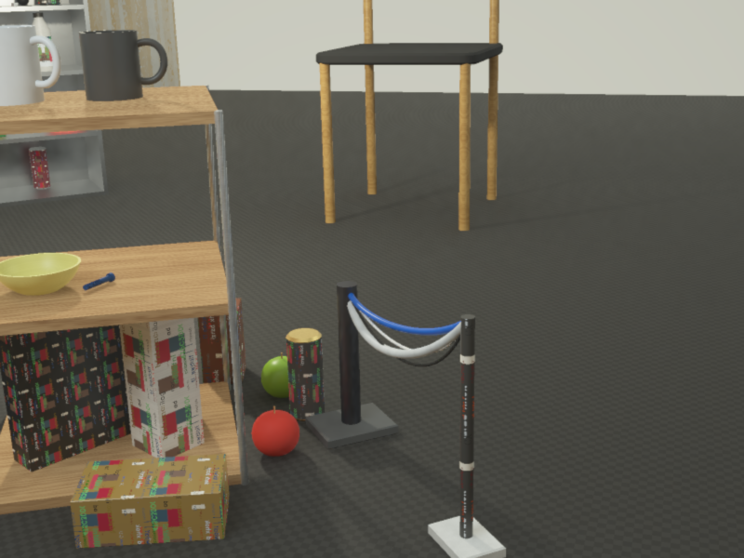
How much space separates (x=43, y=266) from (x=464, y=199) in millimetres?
1389

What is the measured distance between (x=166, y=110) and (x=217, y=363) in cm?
55.0

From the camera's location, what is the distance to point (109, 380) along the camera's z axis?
4.369 feet

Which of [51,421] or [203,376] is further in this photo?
[203,376]

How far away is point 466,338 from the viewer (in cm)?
102.3

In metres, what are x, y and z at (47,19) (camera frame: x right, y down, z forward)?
(-1.050, -0.842, 3.064)

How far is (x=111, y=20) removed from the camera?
538.0cm

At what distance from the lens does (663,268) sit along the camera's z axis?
214.5 cm

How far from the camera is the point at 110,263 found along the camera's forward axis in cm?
136.9

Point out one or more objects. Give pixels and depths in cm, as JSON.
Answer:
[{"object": "box", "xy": [163, 386], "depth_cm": 126.9}, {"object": "bolt", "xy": [100, 281], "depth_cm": 126.1}]

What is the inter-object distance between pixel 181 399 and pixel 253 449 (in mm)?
133

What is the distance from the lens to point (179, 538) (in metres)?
1.129

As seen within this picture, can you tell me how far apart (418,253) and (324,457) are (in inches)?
41.25

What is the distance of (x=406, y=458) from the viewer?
131.5cm

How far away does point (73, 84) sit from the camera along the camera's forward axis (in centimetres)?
315.2

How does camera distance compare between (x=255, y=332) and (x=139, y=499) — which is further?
(x=255, y=332)

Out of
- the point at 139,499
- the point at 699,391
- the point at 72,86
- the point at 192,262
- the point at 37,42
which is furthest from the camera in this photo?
the point at 72,86

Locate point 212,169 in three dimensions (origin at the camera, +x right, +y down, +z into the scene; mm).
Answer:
(-243, -167, 1443)
